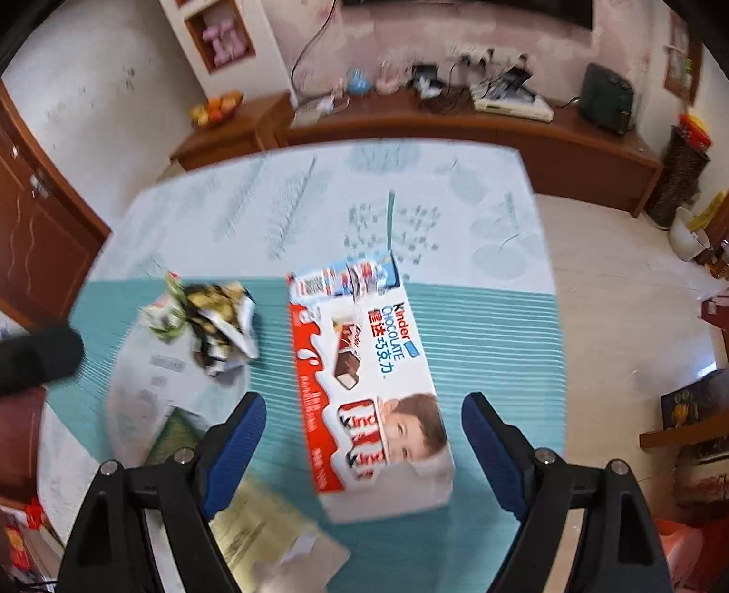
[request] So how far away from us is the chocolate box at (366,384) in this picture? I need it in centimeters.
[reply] 16.9
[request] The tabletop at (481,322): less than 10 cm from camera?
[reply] No
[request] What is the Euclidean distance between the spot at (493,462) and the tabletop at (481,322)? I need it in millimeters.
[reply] 127
